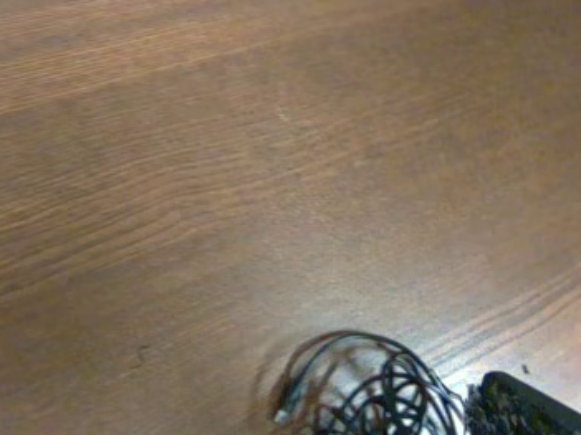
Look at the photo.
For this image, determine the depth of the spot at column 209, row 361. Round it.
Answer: 0.32 meters
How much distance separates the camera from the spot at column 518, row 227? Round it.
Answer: 0.46 meters
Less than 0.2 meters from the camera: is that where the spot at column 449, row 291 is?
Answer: No
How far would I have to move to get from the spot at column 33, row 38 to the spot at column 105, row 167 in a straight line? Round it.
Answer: 0.09 meters
